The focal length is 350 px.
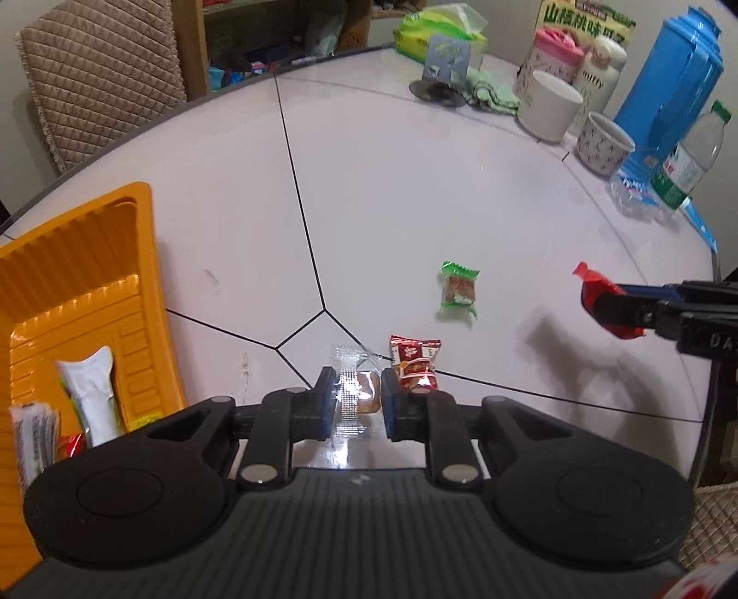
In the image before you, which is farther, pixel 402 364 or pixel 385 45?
pixel 385 45

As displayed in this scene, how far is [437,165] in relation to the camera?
13.62 inches

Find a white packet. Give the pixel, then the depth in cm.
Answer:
[92,396], 15.9 cm

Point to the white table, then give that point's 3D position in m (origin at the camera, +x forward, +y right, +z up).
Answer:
(415,194), at (0.316, 0.053, 0.093)

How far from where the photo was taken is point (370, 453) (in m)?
0.195

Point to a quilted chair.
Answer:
(102, 74)

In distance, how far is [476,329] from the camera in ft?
0.814

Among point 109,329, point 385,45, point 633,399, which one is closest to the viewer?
point 109,329

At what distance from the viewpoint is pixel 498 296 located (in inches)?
10.45

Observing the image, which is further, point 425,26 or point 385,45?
point 385,45

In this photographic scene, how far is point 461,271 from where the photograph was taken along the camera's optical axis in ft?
0.832

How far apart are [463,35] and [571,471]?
0.613 m

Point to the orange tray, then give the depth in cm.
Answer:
(83, 286), 21.2 cm

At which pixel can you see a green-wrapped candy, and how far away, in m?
(458, 291), 0.243 m

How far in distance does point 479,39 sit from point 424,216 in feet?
1.389

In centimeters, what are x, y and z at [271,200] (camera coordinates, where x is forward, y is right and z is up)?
(29.2, -7.9, 8.1)

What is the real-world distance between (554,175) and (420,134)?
183 millimetres

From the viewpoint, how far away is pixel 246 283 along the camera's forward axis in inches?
9.68

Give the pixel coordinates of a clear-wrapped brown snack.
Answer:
[360, 392]

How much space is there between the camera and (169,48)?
649mm

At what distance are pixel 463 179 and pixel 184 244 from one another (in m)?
0.278

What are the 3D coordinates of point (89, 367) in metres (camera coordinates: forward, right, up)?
(0.180, -0.188, -0.053)

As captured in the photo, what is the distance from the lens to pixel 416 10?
3.197 feet
